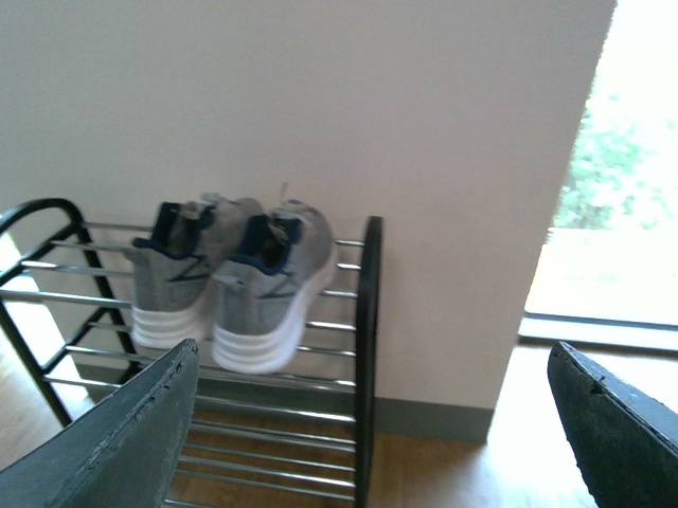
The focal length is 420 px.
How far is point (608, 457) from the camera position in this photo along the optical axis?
0.079m

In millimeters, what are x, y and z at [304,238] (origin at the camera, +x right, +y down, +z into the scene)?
(-31, -18, 382)

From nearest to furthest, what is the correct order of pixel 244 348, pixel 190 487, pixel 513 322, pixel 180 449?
pixel 180 449 < pixel 244 348 < pixel 513 322 < pixel 190 487

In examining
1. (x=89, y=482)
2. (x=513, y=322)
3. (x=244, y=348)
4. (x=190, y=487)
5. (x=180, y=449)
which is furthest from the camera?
(x=190, y=487)

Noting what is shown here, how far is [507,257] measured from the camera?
1.702ft

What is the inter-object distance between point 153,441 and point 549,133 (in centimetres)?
47.1

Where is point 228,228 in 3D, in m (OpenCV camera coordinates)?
(-0.105, -0.029, 0.400)

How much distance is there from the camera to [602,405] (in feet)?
0.262

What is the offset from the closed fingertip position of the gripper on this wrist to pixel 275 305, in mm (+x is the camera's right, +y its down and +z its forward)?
(-61, 17, 256)

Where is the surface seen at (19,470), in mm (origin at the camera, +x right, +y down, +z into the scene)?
(-46, 31, 61)

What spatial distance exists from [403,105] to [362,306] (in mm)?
229

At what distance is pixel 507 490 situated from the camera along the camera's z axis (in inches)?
28.16

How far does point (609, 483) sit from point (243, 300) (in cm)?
29.6

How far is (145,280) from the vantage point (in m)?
0.371

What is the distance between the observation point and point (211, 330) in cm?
42.3

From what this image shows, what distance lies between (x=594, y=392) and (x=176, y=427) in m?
0.084

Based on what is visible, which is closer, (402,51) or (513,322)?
(402,51)

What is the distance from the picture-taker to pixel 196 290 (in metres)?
0.391

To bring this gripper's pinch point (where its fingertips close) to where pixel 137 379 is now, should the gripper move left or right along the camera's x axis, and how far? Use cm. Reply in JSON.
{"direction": "left", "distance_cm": 4.7}

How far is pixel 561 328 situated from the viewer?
1.076m

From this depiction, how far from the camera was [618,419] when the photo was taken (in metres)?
0.076

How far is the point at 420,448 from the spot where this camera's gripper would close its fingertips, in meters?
0.763

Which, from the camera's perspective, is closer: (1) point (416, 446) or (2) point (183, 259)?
(2) point (183, 259)

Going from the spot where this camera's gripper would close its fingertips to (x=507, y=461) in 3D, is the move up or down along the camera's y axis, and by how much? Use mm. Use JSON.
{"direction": "down", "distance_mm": 344}

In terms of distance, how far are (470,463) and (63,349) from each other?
682 mm

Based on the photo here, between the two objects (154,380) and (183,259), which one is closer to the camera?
(154,380)

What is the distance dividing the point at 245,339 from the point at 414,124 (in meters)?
0.283
